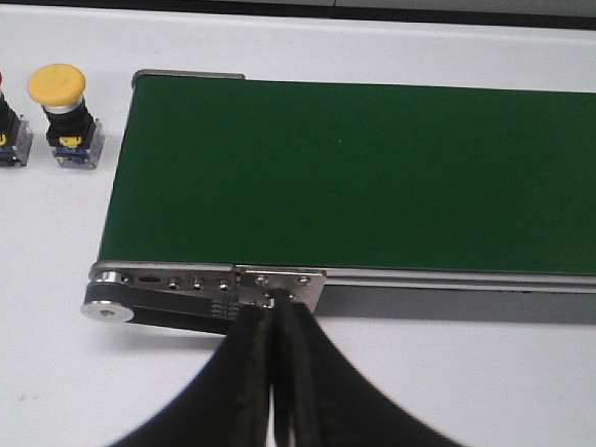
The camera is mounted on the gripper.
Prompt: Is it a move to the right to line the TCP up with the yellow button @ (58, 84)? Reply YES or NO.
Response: NO

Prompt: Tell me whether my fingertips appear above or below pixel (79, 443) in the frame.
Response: above

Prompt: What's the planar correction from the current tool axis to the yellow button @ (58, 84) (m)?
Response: left by 0.140 m / up by 0.039 m

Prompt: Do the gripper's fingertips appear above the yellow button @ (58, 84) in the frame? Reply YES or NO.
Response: NO

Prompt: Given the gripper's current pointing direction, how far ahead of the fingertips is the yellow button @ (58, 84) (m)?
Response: 0.261 m

